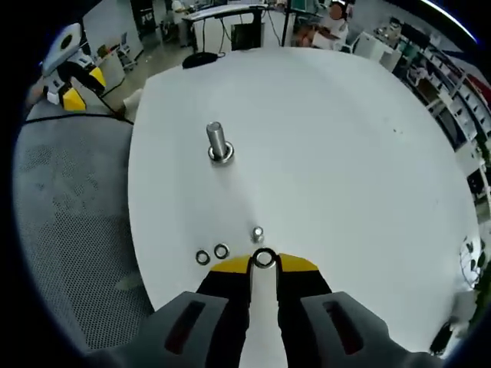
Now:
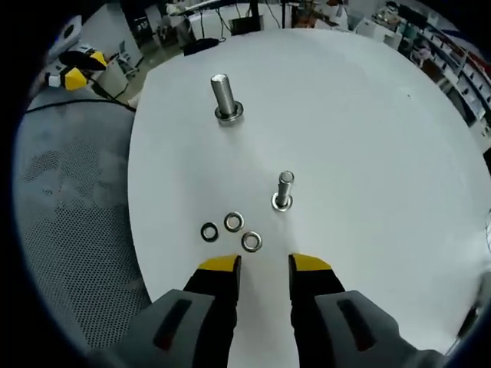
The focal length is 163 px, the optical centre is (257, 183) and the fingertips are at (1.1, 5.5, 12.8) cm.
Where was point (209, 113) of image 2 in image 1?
[202, 147]
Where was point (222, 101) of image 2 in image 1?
[215, 146]
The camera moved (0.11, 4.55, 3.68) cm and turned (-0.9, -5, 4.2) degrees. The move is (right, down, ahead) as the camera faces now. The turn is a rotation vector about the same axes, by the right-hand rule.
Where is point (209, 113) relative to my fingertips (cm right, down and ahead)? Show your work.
In image 1: (202, 147)
Lens distortion: too large to triangulate
Depth: about 21.3 cm
Right of the camera: about -6.8 cm
Down from the camera: about -10.3 cm
Offset = (right, down, depth) - fingertips = (-6.8, -10.3, 21.3) - (1.1, 5.5, 12.8) = (-7.9, -15.8, 8.5) cm
Between the fingers? no
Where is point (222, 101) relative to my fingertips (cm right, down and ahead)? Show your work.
In image 1: (215, 146)
Lens distortion: too large to triangulate
Depth: about 16.5 cm
Right of the camera: about -3.9 cm
Down from the camera: about -9.3 cm
Offset = (right, down, depth) - fingertips = (-3.9, -9.3, 16.5) - (1.1, 5.5, 12.8) = (-5.0, -14.8, 3.7) cm
Between the fingers? no
